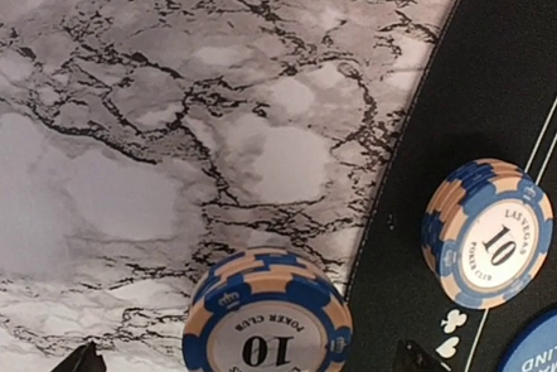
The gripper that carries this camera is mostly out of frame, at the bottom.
The horizontal offset in the image from the tool tip to the blue button is 11.6 cm right.
Pointing the TCP at the blue button means moving it in the image down.
In the gripper's forward direction, the gap from the tips to the blue button measures 1.7 cm.
